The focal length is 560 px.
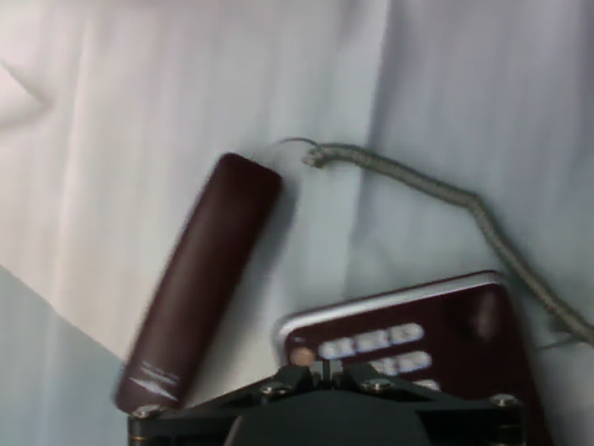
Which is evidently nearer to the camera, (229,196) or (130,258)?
(229,196)

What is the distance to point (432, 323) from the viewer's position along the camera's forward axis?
0.36 m

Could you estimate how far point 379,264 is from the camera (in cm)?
39.1

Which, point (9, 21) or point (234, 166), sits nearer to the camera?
point (234, 166)

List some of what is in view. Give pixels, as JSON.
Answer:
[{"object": "grey coiled cord", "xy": [495, 233]}]

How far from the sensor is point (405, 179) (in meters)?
0.38

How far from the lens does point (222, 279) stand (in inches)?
14.48

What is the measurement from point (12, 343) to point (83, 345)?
0.163ft

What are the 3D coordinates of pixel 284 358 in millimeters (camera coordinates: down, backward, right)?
(89, -370, -8)

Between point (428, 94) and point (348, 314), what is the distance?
0.529 ft

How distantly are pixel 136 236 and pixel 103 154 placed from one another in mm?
61

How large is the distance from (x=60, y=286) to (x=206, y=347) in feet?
0.39

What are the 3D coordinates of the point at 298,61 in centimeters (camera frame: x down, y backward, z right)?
(-11.2, -38.9, 0.1)

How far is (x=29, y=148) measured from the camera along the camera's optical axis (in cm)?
40.4

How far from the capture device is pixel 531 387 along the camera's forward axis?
35.2 cm

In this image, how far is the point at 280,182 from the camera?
1.240 ft

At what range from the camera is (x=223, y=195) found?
369mm

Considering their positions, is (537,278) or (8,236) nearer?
(537,278)
